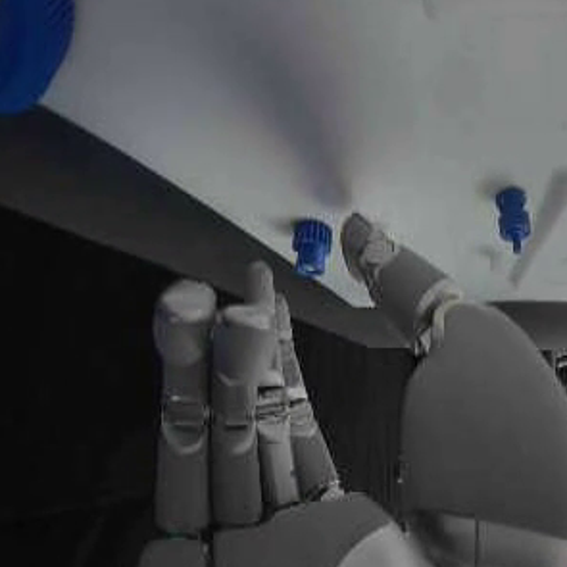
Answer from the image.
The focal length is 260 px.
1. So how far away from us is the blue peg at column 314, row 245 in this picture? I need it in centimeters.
roughly 13.8 cm
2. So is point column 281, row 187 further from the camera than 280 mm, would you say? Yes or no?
no
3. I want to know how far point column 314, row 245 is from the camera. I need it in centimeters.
roughly 13.8 cm
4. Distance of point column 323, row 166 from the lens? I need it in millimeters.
roughly 105 mm
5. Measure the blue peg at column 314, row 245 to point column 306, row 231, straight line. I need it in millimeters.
roughly 7 mm
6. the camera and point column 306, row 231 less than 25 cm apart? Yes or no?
yes
